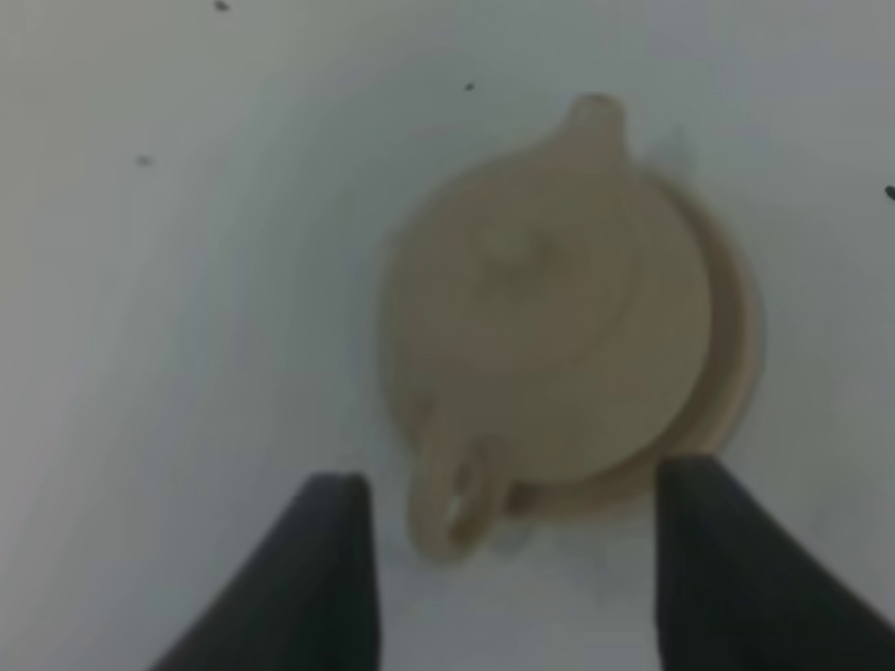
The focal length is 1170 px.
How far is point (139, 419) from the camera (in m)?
0.374
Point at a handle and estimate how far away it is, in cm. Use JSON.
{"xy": [462, 483], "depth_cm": 31.2}
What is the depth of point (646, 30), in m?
0.386
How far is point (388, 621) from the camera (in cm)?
32.6
